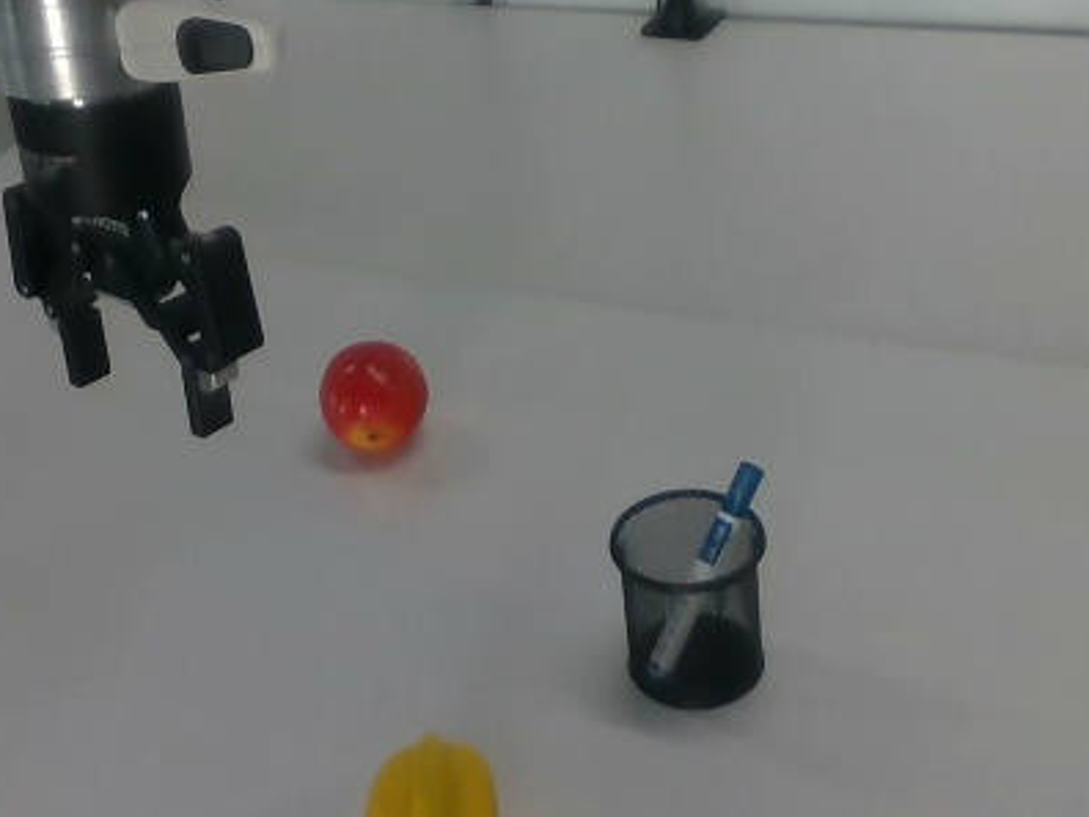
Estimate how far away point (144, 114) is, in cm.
72.5
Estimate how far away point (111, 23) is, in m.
0.69
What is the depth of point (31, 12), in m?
0.69
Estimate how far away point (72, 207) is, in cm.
73.4
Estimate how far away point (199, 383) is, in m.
0.77
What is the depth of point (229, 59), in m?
0.71
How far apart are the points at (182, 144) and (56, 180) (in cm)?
6.0
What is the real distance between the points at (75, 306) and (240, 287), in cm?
12.1
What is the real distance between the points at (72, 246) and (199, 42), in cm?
12.5
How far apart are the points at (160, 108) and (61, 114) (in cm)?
4.3
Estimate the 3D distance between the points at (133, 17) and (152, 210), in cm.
9.0
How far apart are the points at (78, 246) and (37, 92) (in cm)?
9.1
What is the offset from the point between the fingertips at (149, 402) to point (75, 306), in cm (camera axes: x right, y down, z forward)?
-3.8, -4.8, 0.6
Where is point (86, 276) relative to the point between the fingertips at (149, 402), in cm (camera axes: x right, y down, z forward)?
-2.5, -6.1, -2.9
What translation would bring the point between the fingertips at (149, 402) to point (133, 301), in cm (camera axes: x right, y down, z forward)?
0.3, -4.8, -5.8
